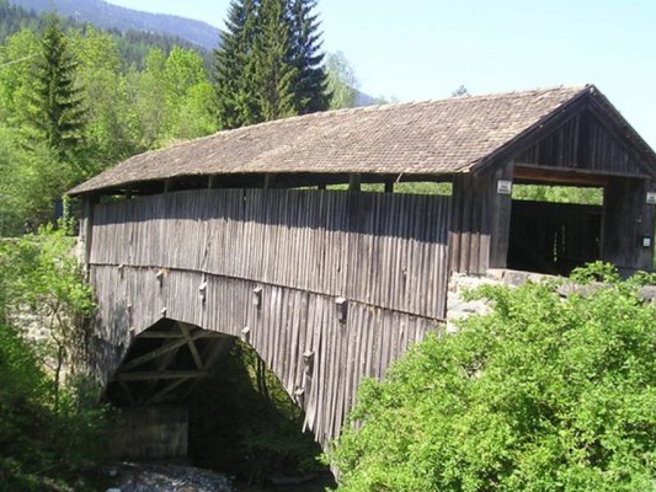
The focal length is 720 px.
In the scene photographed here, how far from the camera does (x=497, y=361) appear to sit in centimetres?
644

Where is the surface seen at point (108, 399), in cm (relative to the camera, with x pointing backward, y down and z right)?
(-1993, 422, -603)

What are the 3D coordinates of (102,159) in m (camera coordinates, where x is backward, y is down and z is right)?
(-33.02, -3.96, -10.27)

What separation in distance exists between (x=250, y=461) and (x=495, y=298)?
608 inches

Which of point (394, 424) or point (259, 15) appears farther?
point (259, 15)

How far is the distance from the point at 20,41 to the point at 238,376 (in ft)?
112

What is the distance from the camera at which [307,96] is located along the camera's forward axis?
125 ft

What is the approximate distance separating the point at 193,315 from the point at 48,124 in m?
20.0

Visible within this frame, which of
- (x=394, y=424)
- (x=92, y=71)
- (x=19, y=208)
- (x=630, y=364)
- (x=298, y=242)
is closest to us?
(x=630, y=364)

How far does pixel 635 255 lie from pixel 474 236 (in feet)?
9.26

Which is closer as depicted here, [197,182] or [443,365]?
[443,365]

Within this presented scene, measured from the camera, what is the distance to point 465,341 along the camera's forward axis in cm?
702

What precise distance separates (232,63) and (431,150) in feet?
107

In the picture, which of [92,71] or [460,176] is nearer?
[460,176]

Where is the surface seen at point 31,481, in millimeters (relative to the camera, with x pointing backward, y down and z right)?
(-15364, 4991, -6277)

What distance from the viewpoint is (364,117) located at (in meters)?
11.8

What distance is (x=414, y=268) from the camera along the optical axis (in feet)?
30.2

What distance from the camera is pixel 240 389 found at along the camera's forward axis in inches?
877

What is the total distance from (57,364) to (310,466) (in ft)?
24.9

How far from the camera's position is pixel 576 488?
17.5 ft

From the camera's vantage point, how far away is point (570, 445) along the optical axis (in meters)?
5.64

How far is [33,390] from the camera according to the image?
16.6 meters

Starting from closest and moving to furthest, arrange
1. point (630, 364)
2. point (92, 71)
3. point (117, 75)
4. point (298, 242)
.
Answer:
point (630, 364), point (298, 242), point (92, 71), point (117, 75)
